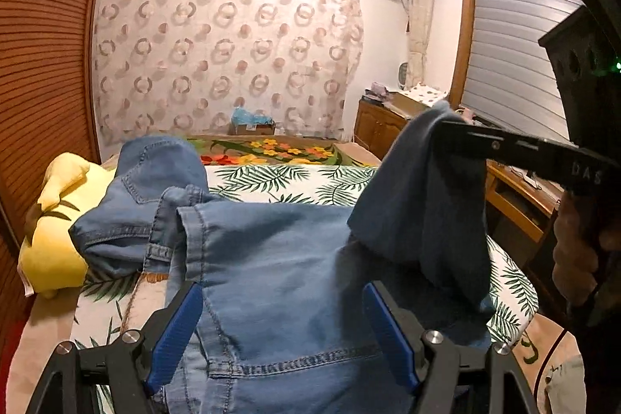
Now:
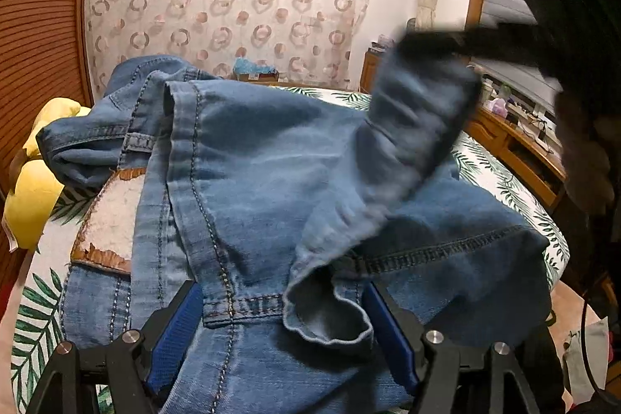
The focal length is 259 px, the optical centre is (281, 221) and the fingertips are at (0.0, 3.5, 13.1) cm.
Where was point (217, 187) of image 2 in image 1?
[219, 291]
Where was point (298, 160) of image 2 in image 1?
[279, 266]
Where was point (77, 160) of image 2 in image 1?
[107, 255]
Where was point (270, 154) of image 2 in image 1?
[258, 260]
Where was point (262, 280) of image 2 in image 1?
[253, 357]
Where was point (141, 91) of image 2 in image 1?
[157, 206]
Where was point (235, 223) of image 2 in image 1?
[232, 320]
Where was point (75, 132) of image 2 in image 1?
[101, 230]
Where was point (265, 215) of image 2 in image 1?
[254, 313]
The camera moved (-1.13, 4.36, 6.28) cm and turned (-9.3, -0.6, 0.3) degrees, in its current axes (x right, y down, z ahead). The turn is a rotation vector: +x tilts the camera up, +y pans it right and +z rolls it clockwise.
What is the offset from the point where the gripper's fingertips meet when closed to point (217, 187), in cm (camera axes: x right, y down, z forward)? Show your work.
In image 1: (219, 291)
Lens distortion: too large to triangulate
Estimated depth ≈ 14.1 cm
Right of the camera = (x - centre x) * depth / focal length = (217 - 281) * 14.1 / 259 = -3.5 cm
Down from the camera = (y - centre y) * depth / focal length = (187 - 221) * 14.1 / 259 = -1.9 cm
Offset = (right, down, depth) - fingertips = (-3.5, -1.9, 14.1) - (0.0, 3.5, 13.1) = (-3.5, -5.4, 1.0) cm
Between the fingers? no
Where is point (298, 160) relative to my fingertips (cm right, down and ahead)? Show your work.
In image 1: (279, 266)
Lens distortion: small
Without the rotation = (279, 266) rotated by (9.3, 0.6, -0.3) degrees = (282, 224)
Parallax in y = 224 - 160 = 64 px
Pixels from centre = 224 - 221 = 3 px
Depth = (focal length * move down - pixels from centre * move ahead) / parallax = (259 * 4.36 - 3 * 6.28) / 64 = (1129.24 - 18.84) / 64 = 1110.4 / 64 = 17.4 cm
Right of the camera = (x - centre x) * depth / focal length = (298 - 281) * 17.4 / 259 = 1.1 cm
Down from the camera = (y - centre y) * depth / focal length = (160 - 221) * 17.4 / 259 = -4.1 cm
Offset = (right, down, depth) - fingertips = (1.1, -4.1, 17.4) - (0.0, 3.5, 13.1) = (1.1, -7.6, 4.3) cm
Between the fingers? no
